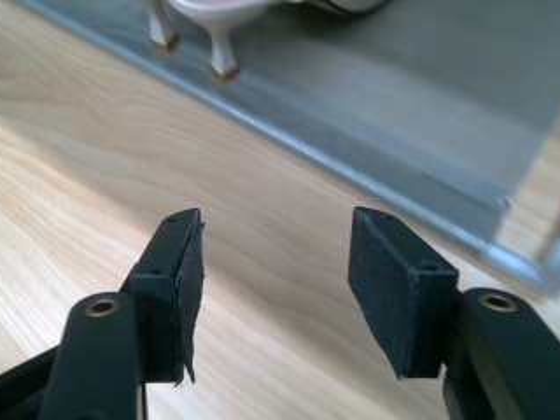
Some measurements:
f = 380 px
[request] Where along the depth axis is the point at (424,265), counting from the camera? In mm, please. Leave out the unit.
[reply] 76
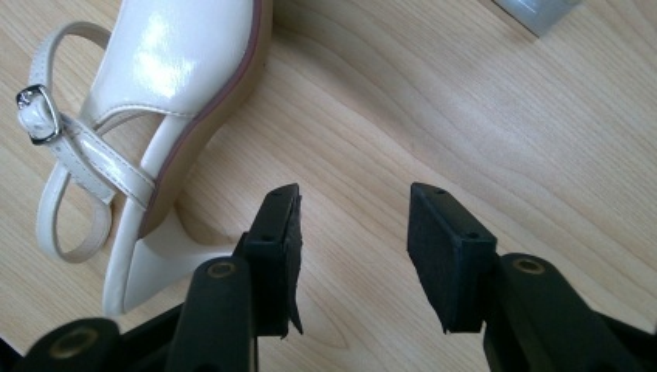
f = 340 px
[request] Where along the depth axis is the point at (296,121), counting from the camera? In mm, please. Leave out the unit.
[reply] 176
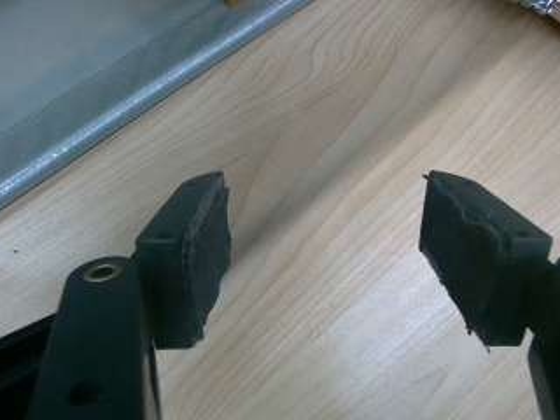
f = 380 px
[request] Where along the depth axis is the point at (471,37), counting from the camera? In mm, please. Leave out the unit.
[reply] 200
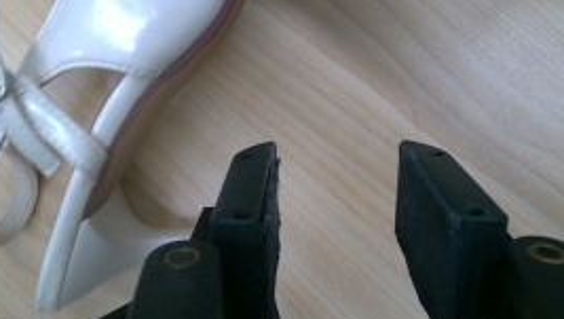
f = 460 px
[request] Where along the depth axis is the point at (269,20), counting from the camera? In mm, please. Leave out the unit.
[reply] 194
